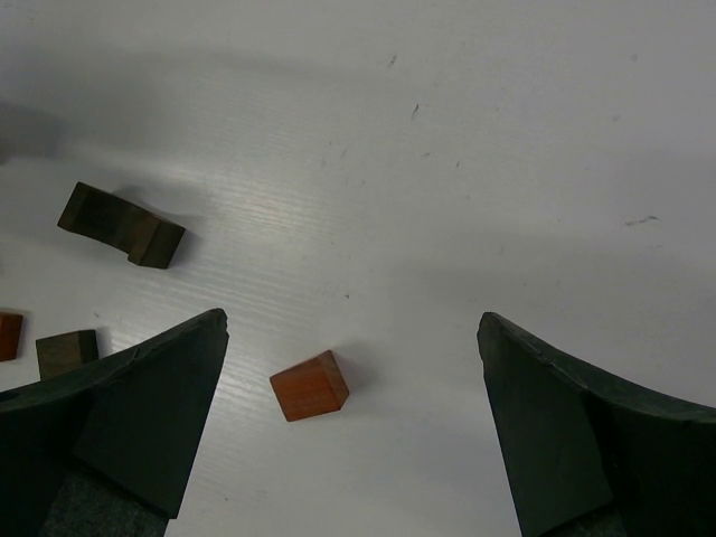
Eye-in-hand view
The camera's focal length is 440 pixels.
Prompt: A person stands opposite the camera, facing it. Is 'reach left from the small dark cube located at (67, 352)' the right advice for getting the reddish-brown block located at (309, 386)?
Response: yes

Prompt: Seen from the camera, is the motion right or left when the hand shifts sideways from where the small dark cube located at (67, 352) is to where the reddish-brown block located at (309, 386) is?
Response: right

